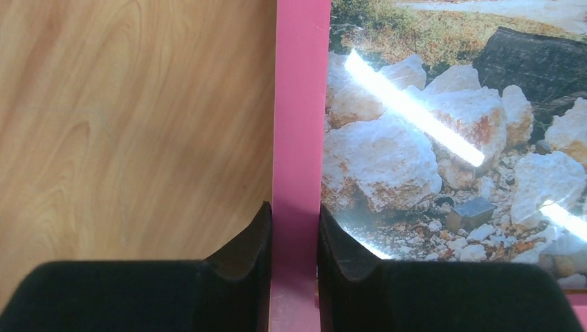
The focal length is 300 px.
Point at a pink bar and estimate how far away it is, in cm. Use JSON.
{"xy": [302, 14], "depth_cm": 10.8}
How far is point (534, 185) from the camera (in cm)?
15.8
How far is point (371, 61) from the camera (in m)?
0.14
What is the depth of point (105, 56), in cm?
13.9
